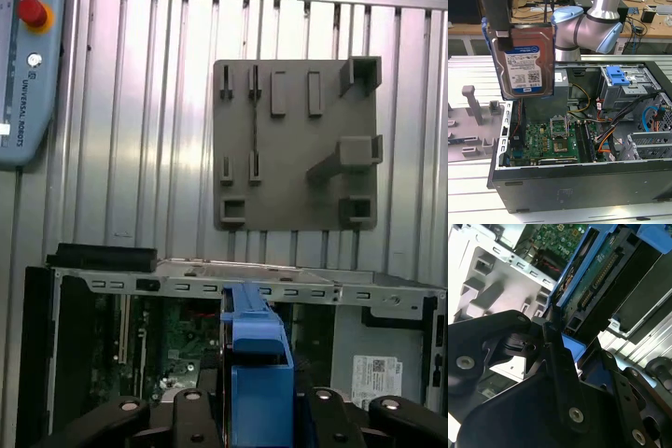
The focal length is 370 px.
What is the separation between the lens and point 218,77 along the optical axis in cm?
47.0

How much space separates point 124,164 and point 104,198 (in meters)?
0.051

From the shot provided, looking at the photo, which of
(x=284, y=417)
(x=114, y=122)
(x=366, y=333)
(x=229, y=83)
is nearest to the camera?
(x=284, y=417)

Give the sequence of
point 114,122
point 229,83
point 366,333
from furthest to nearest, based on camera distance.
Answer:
point 114,122, point 229,83, point 366,333

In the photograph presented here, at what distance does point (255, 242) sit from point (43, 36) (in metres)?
0.355

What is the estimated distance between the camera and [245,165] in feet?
1.523

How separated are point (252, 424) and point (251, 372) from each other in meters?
0.017

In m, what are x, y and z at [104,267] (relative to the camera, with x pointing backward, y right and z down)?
(-0.316, -0.102, 0.037)

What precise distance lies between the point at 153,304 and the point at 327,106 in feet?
1.061

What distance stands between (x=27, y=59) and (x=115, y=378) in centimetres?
39.8

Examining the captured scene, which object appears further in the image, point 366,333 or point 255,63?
point 255,63

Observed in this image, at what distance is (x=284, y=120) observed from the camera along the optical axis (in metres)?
0.468

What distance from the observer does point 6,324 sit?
1.559ft

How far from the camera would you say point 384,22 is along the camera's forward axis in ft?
1.581

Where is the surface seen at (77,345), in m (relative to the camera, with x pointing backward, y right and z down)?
(-0.376, -0.150, 0.125)

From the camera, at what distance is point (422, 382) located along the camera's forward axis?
1.014ft

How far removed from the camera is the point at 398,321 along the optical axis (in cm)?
30.9

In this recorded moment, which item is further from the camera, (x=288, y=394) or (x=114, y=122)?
(x=114, y=122)

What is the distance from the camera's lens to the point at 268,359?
0.419ft

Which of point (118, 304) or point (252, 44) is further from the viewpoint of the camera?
point (252, 44)

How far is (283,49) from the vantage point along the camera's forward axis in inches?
18.97

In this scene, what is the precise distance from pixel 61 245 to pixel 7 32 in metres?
0.295

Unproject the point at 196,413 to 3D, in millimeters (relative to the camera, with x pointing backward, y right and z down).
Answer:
(-103, -8, 53)
